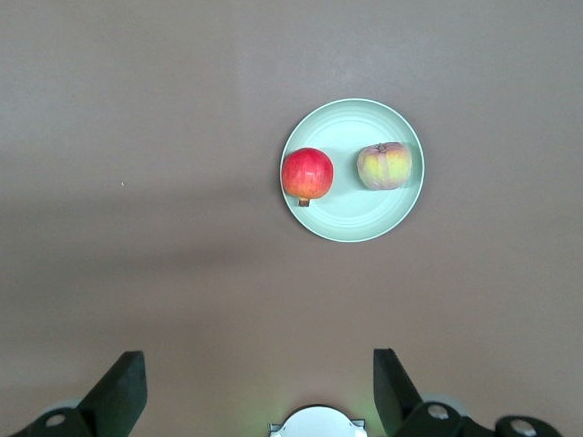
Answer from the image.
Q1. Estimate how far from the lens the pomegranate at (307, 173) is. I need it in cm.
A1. Approx. 55.2 cm

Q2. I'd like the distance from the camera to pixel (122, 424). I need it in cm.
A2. Approx. 12.7 cm

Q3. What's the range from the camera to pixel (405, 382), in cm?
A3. Approx. 12.2 cm

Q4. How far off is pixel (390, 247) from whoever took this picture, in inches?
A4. Approx. 26.1 in

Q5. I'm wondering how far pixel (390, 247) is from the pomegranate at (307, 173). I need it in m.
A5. Approx. 0.215 m

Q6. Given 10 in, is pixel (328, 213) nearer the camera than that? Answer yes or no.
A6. No

